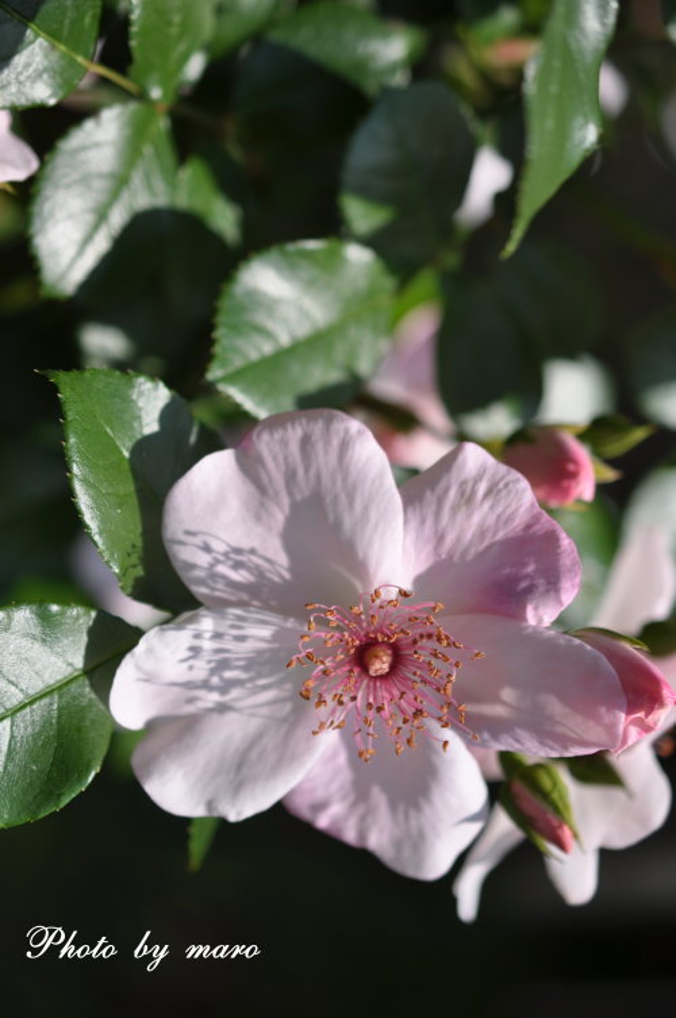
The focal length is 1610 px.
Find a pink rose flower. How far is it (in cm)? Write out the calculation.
Location: (358, 642)
Endpoints: (148, 634), (614, 671)
Size in the image = √((614 − 148)² + (671 − 634)²) = 467 px
Real size ≈ 6.7 cm
Depth = focal length × real size ÷ size in the image = 1610 × 6.7 ÷ 467 = 23.1 cm
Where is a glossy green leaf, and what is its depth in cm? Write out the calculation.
Location: (129, 472)
Endpoints: (110, 372), (153, 602)
Size in the image = √((153 − 110)² + (602 − 372)²) = 234 px
Real size ≈ 3.3 cm
Depth = focal length × real size ÷ size in the image = 1610 × 3.3 ÷ 234 = 22.7 cm
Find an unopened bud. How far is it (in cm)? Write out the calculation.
Location: (538, 802)
Endpoints: (509, 753), (568, 852)
Size in the image = √((568 − 509)² + (852 − 753)²) = 115 px
Real size ≈ 1.7 cm
Depth = focal length × real size ÷ size in the image = 1610 × 1.7 ÷ 115 = 23.8 cm
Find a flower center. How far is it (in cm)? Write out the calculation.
Location: (383, 669)
Endpoints: (303, 633), (475, 736)
Size in the image = √((475 − 303)² + (736 − 633)²) = 200 px
Real size ≈ 3.0 cm
Depth = focal length × real size ÷ size in the image = 1610 × 3.0 ÷ 200 = 24.1 cm
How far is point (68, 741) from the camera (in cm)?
22.5
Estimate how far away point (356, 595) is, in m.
0.24
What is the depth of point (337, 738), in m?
0.24
